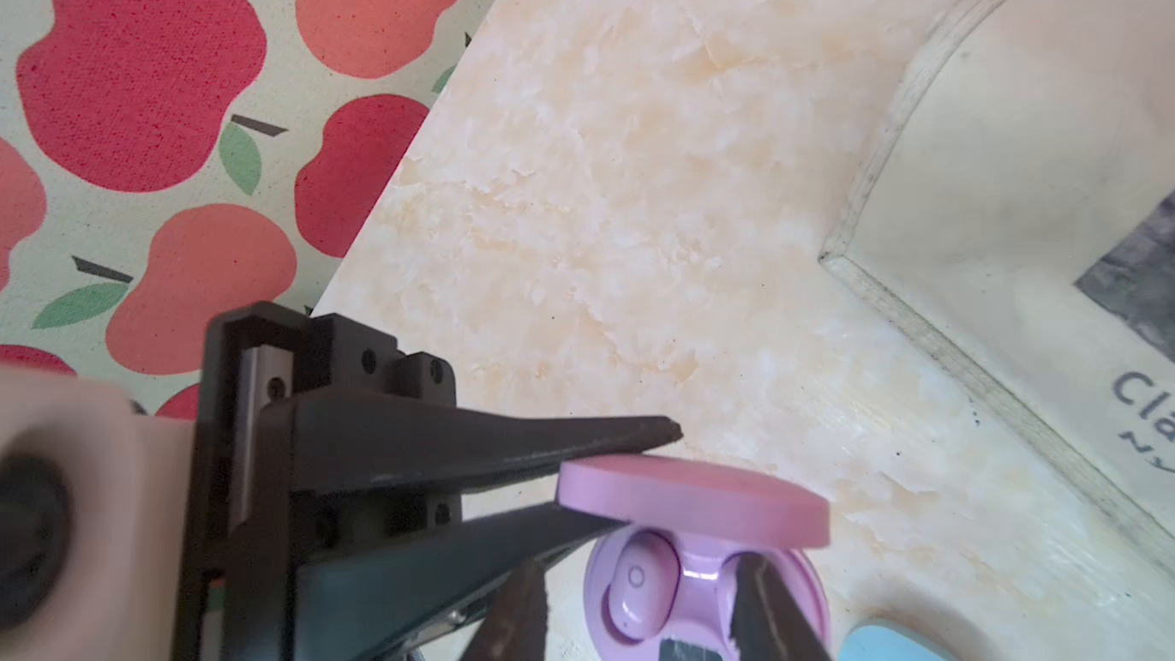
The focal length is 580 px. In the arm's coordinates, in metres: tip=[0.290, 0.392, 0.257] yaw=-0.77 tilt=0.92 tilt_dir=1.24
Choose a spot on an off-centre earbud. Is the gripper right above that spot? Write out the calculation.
Off-centre earbud: at (644, 583)
Spot straight below the gripper: (866, 526)
Offset right in the picture ~ -0.013 m
Offset up in the picture ~ -0.003 m
Picture right, in the arm's axes = (cos(yaw), sin(yaw)) = (cos(-0.77), sin(-0.77)) = (0.718, -0.696)
Picture up, in the arm's axes = (-sin(yaw), cos(yaw)) = (0.696, 0.718)
Move = offset right * picture right + offset up * picture up = -0.013 * (0.718, -0.696) + (-0.003) * (0.696, 0.718) = (-0.011, 0.007) m
Target = tip + move = (0.290, 0.392) + (-0.011, 0.007) = (0.279, 0.399) m
Length of the move = sqrt((-0.011)**2 + 0.007**2) = 0.013 m
Lined up (within 0.02 m)? 0.013 < 0.02, so yes
